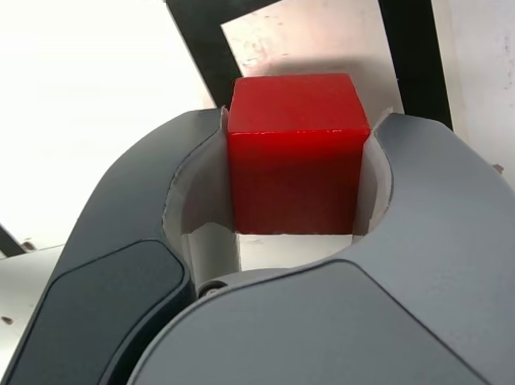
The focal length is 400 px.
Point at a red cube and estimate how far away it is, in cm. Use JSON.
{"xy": [297, 126], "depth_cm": 10.9}
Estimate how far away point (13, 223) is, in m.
0.255
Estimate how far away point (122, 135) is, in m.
0.205
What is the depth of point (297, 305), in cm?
5.7
